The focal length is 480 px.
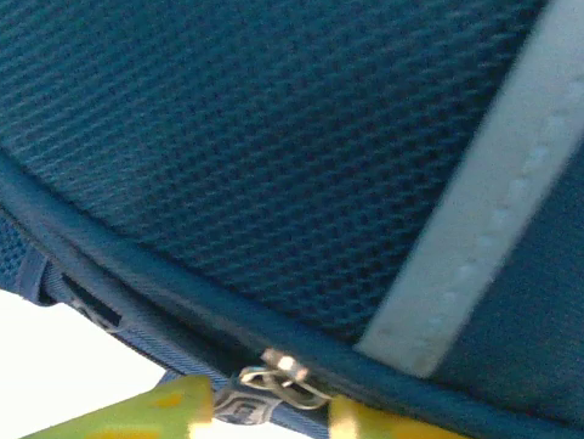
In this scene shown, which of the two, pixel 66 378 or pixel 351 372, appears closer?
pixel 351 372

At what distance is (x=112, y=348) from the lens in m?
0.202

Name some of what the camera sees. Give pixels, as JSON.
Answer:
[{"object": "backpack", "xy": [238, 111]}]

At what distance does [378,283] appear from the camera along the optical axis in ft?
0.225

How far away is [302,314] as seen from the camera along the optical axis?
0.071 metres

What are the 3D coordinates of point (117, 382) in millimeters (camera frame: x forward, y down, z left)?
(202, 71, 76)

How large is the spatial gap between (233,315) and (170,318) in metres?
0.019

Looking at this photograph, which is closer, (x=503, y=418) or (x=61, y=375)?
(x=503, y=418)

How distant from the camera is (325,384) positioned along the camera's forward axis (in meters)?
0.077

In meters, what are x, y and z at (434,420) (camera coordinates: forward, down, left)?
(0.065, 0.027, -0.019)

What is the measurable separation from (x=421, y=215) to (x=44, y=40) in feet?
0.215

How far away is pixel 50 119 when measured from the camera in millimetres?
77

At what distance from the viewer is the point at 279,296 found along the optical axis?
0.072m

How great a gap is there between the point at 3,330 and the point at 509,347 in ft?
0.725

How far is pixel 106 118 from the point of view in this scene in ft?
0.242

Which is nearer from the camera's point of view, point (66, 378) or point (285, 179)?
point (285, 179)

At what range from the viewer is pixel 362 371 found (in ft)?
0.221

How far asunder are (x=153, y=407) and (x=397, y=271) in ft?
0.145
